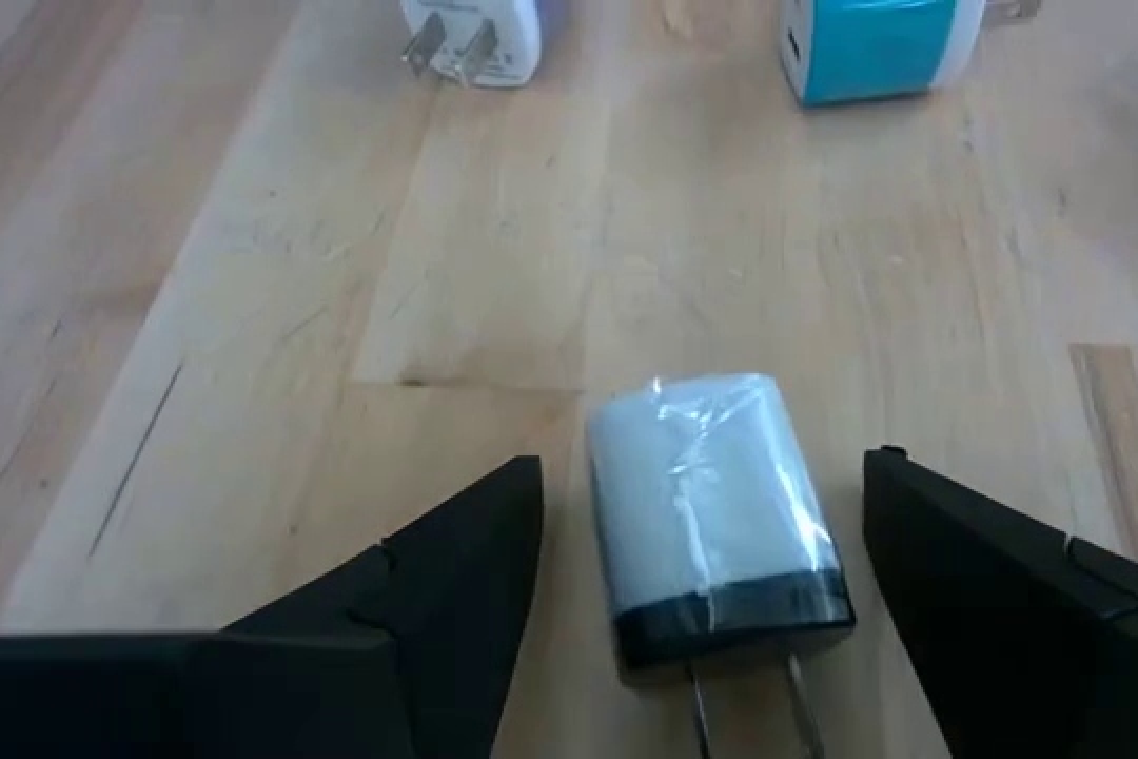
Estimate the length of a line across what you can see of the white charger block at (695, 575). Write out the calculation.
True size ≈ 3.0 cm
Edge pixels: (605, 590), (838, 553)
Size in the image = sqrt((838 - 605)^2 + (590 - 553)^2) = 236 px
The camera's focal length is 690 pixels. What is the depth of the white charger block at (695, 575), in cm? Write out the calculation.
Distance = focal length * true size / size in the image = 690 * 3.0 / 236 = 8.8 cm
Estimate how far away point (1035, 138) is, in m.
0.148
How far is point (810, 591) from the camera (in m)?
0.082
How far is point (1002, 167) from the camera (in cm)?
14.4
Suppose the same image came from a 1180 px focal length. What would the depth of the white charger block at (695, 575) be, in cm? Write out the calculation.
Distance = focal length * true size / size in the image = 1180 * 3.0 / 236 = 15.0 cm
